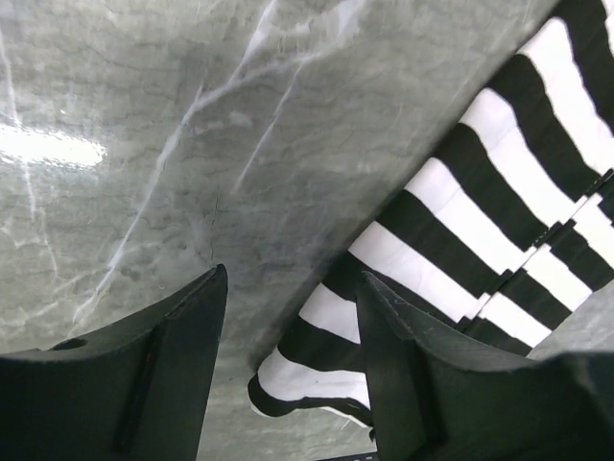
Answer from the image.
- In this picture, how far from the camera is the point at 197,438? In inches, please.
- 4.5 in
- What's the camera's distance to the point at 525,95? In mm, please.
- 175 mm
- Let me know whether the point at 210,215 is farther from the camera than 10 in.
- nope
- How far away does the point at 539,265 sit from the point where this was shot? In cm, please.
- 23.0 cm
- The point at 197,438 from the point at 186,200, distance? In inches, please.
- 3.4 in
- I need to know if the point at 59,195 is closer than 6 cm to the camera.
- nope
